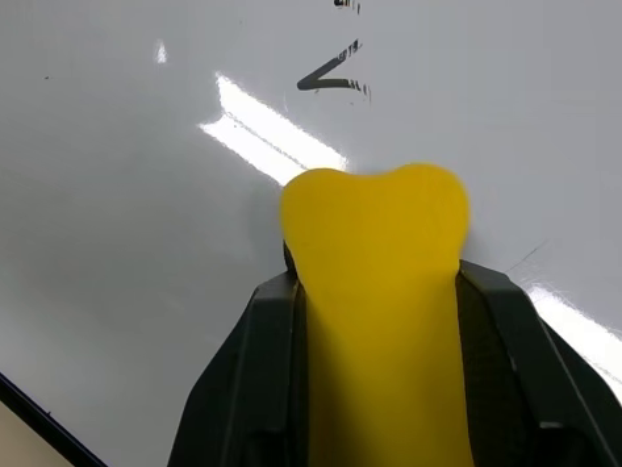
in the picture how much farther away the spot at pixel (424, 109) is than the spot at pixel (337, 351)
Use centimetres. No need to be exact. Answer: about 4 cm
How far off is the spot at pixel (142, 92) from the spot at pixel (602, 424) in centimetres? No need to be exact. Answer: about 12 cm
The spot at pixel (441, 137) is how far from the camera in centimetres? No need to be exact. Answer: about 12 cm
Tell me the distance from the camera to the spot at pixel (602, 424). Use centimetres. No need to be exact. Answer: about 6 cm
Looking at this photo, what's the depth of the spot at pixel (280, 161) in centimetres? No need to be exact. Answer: about 13 cm
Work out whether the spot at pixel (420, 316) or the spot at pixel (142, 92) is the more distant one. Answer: the spot at pixel (142, 92)
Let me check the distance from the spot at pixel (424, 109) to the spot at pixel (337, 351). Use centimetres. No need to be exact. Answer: about 7 cm
